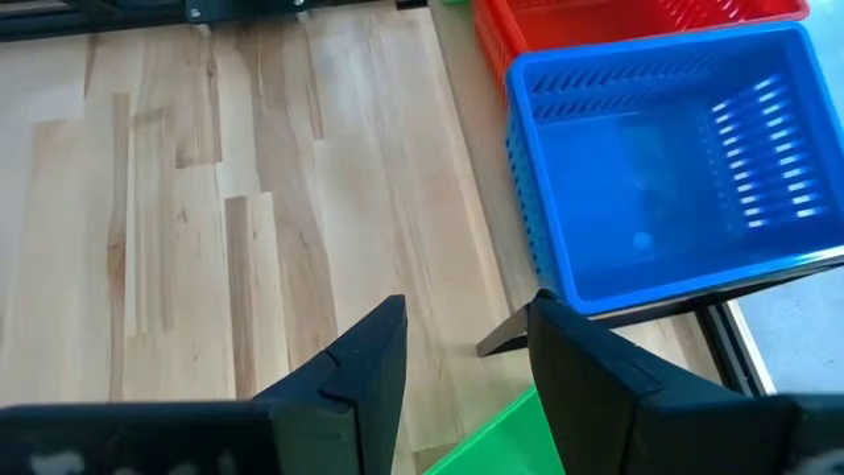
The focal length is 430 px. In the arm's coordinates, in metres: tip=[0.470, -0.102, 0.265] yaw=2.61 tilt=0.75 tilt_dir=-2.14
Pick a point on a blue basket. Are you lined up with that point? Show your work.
Blue basket: at (675, 153)
Spot straight below the gripper: (432, 381)
Gap right in the image ≈ 0.143 m
Gap up in the image ≈ 0.125 m
Image right, in the arm's axes = (cos(yaw), sin(yaw)) = (cos(2.61), sin(2.61)) = (-0.862, 0.507)
Image up, in the arm's axes = (-sin(yaw), cos(yaw)) = (-0.507, -0.862)
Move = gap right × image right + gap up × image up = 0.143 × (-0.862, 0.507) + 0.125 × (-0.507, -0.862) = (-0.187, -0.035) m
New position = tip + move = (0.470, -0.102) + (-0.187, -0.035) = (0.283, -0.137) m
Distance to move = √((-0.187)² + (-0.035)²) = 0.190 m
Lined up (within 0.02 m)? 0.190 ≥ 0.02, so no
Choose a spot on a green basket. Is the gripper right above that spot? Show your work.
Green basket: at (511, 449)
Spot straight below the gripper: (432, 381)
Gap right in the image ≈ 0.064 m
Gap up in the image ≈ -0.052 m
Image right, in the arm's axes = (cos(yaw), sin(yaw)) = (cos(2.61), sin(2.61)) = (-0.862, 0.507)
Image up, in the arm's axes = (-sin(yaw), cos(yaw)) = (-0.507, -0.862)
Move = gap right × image right + gap up × image up = 0.064 × (-0.862, 0.507) + (-0.052) × (-0.507, -0.862) = (-0.029, 0.077) m
New position = tip + move = (0.470, -0.102) + (-0.029, 0.077) = (0.441, -0.025) m
Distance to move = √((-0.029)² + 0.077²) = 0.082 m
Lined up (within 0.02 m)? 0.082 ≥ 0.02, so no
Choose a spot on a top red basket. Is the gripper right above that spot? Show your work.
Top red basket: at (575, 31)
Spot straight below the gripper: (432, 381)
Gap right in the image ≈ 0.105 m
Gap up in the image ≈ 0.254 m
Image right, in the arm's axes = (cos(yaw), sin(yaw)) = (cos(2.61), sin(2.61)) = (-0.862, 0.507)
Image up, in the arm's axes = (-sin(yaw), cos(yaw)) = (-0.507, -0.862)
Move = gap right × image right + gap up × image up = 0.105 × (-0.862, 0.507) + 0.254 × (-0.507, -0.862) = (-0.219, -0.166) m
New position = tip + move = (0.470, -0.102) + (-0.219, -0.166) = (0.251, -0.268) m
Distance to move = √((-0.219)² + (-0.166)²) = 0.275 m
Lined up (within 0.02 m)? 0.275 ≥ 0.02, so no
